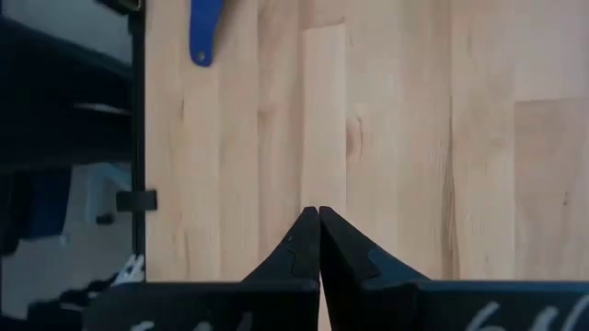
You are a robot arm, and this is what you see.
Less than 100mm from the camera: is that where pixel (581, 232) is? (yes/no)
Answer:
No
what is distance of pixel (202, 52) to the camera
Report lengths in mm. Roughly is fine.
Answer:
327
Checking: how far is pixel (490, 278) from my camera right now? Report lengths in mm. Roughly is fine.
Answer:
254
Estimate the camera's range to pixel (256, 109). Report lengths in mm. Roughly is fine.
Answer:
317
